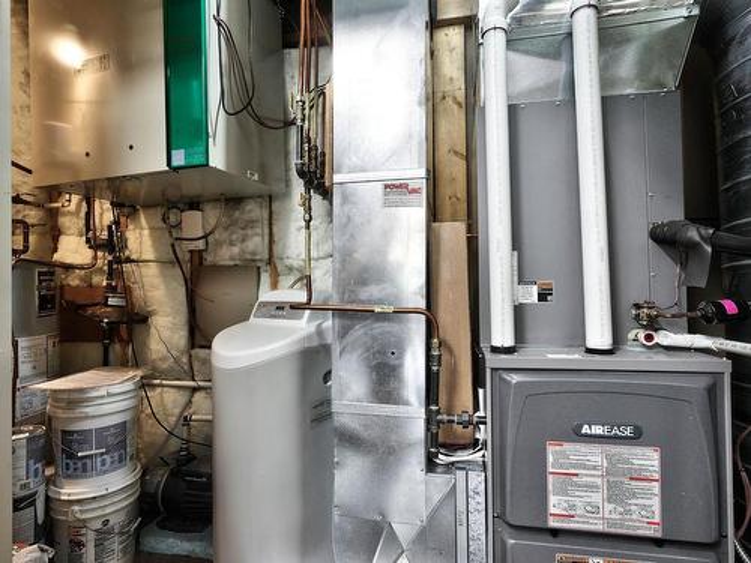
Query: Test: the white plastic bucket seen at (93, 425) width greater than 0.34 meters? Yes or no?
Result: No
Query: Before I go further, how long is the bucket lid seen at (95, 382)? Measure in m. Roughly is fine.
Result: 0.3
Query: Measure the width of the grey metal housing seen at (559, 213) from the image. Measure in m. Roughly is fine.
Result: 0.6
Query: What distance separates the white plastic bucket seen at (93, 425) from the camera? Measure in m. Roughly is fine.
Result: 1.3
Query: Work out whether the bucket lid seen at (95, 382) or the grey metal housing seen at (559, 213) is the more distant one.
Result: bucket lid
